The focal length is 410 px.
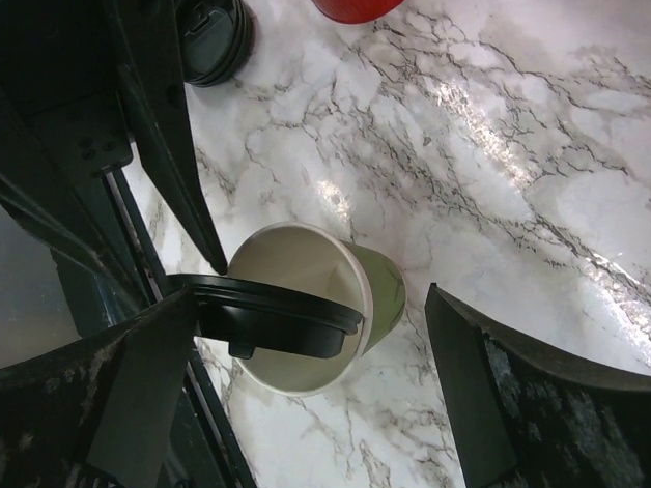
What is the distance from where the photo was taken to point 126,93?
0.165m

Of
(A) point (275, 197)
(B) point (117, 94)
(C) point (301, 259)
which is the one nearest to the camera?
(B) point (117, 94)

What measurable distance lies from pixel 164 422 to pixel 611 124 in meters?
0.273

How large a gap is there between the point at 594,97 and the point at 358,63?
162 mm

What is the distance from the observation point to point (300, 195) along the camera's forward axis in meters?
0.335

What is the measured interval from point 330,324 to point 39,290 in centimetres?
50.9

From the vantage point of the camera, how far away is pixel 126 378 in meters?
0.098

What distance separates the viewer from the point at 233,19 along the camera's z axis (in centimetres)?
33.8

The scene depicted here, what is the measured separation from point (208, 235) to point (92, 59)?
81 mm

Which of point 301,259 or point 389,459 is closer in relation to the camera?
point 301,259

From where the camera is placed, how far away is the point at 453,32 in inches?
11.02

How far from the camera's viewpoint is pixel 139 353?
10.4 centimetres

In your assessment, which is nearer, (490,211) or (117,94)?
(117,94)

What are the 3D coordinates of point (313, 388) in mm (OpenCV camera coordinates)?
(-6, 72, 201)

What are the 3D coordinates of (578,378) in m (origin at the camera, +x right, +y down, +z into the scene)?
(0.044, 0.023, 0.069)

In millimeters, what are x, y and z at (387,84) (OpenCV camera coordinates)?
(46, -118, 302)

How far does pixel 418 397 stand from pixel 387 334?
52 mm

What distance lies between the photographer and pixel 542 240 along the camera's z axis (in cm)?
25.0

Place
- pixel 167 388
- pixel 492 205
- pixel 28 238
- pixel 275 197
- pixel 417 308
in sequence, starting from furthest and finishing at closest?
1. pixel 28 238
2. pixel 275 197
3. pixel 417 308
4. pixel 492 205
5. pixel 167 388

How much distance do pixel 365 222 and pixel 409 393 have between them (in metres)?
0.127

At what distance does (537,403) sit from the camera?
7.2 cm

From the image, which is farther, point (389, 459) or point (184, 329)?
point (389, 459)

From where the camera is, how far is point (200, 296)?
6.13 inches
